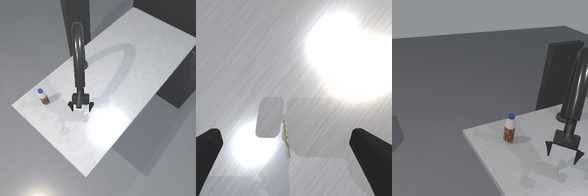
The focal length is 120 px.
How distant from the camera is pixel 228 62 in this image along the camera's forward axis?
0.597ft

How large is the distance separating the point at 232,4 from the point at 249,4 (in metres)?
0.027

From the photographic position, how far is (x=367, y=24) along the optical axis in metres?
0.199

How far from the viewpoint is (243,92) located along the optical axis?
0.178 m

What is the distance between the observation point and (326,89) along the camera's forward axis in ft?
0.607

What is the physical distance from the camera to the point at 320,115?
180mm

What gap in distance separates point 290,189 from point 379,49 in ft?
0.776

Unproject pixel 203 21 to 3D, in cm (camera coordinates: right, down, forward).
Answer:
(-14.7, -12.4, 18.7)

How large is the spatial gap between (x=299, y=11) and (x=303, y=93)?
13.1 centimetres

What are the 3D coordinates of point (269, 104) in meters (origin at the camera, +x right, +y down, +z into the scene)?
(-0.036, 0.009, 0.178)

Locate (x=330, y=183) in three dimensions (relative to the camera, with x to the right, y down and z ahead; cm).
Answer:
(4.8, 11.5, 17.1)

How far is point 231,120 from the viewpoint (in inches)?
6.80

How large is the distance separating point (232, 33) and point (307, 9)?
12.6 centimetres

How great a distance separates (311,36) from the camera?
0.633 ft

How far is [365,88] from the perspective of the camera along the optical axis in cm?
18.8

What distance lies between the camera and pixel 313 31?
7.63 inches
